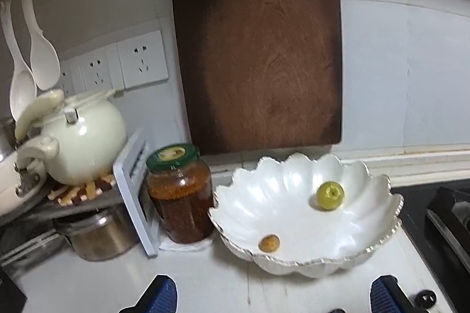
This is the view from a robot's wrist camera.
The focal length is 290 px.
Operator: Let's figure out how wide the sauce jar at (180, 192) is.
Robot: ~9.3 centimetres
Operator: How long would the sauce jar at (180, 192) be if I held it up to a ruler?
Robot: ~15.7 centimetres
Operator: For this photo, is the sauce jar at (180, 192) or the green fruit at (330, 194) closer to the camera?
Robot: The sauce jar
Operator: Of the two, the wooden cutting board at (257, 14) and the white scalloped bowl at (272, 198), which one is farther back?
Robot: The white scalloped bowl
